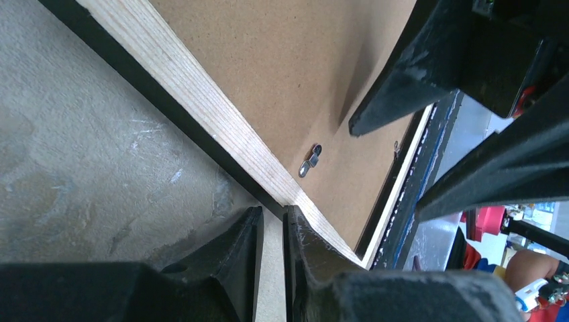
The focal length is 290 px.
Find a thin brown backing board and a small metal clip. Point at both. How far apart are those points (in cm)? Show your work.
Thin brown backing board: pixel (293, 55), depth ~ 14.4 cm
Small metal clip: pixel (308, 164), depth ~ 17.2 cm
Difference in the image plane ~ 5.5 cm
Depth difference = 17.2 - 14.4 = 2.8 cm
Straight-line distance = sqrt(difference in the image plane**2 + depth difference**2) = sqrt(5.5**2 + 2.8**2) = 6.2 cm
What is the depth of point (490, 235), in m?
1.149
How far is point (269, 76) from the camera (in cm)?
13.5
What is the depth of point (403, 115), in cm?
18.3
